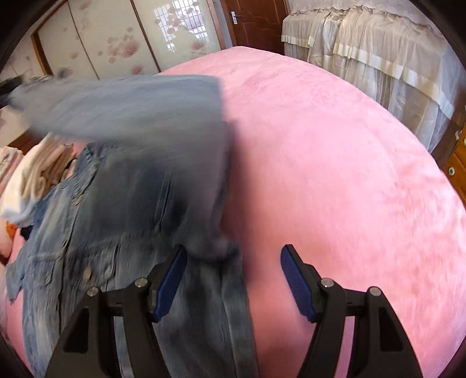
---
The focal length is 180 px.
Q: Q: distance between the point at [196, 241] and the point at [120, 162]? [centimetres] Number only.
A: 22.3
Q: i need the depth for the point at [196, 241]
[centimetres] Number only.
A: 13.4
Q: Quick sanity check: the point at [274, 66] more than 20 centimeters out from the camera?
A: yes
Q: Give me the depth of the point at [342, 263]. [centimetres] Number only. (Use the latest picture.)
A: 11.0
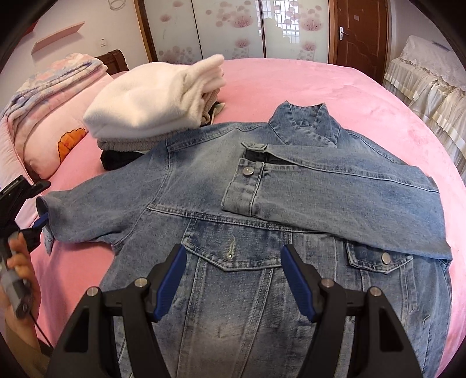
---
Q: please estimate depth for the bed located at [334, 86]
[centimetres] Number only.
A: 53.5
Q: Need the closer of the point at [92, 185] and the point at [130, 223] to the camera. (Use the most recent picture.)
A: point at [130, 223]
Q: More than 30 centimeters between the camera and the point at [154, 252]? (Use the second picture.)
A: no
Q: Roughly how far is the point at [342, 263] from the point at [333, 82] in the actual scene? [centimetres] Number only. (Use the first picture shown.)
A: 37.4
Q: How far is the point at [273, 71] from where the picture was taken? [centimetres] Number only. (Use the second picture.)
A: 69.7
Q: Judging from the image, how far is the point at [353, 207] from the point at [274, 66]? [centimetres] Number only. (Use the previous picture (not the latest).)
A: 48.0
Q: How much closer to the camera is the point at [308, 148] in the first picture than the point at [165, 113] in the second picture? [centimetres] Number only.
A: 6.9
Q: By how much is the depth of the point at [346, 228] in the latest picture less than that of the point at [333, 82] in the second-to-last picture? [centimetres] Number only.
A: 9.0
